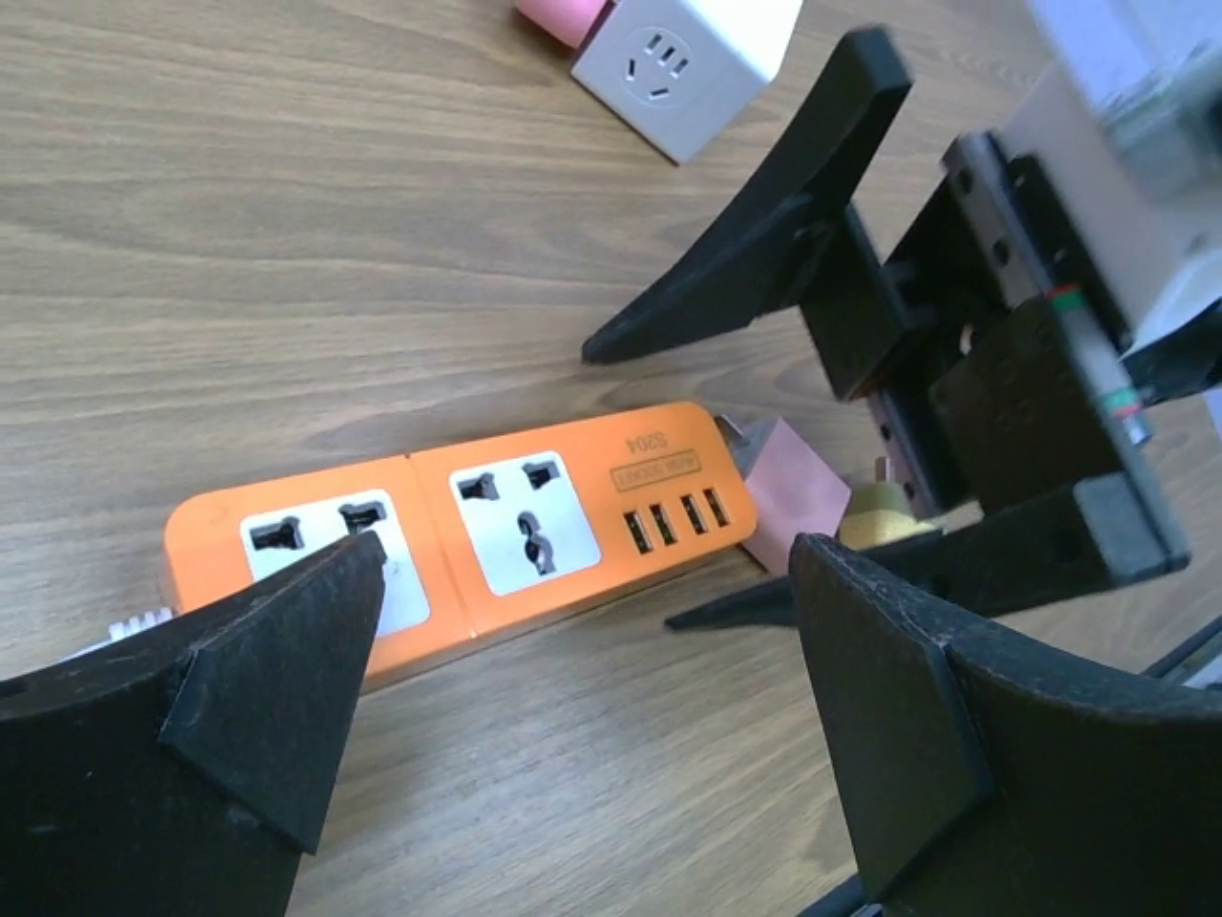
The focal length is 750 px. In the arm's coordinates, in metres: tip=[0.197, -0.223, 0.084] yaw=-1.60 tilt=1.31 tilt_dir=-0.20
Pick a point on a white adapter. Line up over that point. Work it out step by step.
White adapter: pixel (676, 67)
Where the gripper would land: (500, 588)
Offset right in the picture ≈ 0.056 m
Offset up in the picture ≈ 0.199 m
Picture right, in the arm's axes = (cos(yaw), sin(yaw)) = (cos(-1.60), sin(-1.60)) = (-0.029, -1.000)
Picture up, in the arm's axes = (-sin(yaw), cos(yaw)) = (1.000, -0.029)
Move = offset right × picture right + offset up × picture up = 0.056 × (-0.029, -1.000) + 0.199 × (1.000, -0.029) = (0.197, -0.062) m
New position = tip + move = (0.197, -0.223) + (0.197, -0.062) = (0.394, -0.285) m
Length of the move = √(0.197² + (-0.062)²) = 0.207 m
Already lined up (within 0.02 m)? 0.207 ≥ 0.02, so no
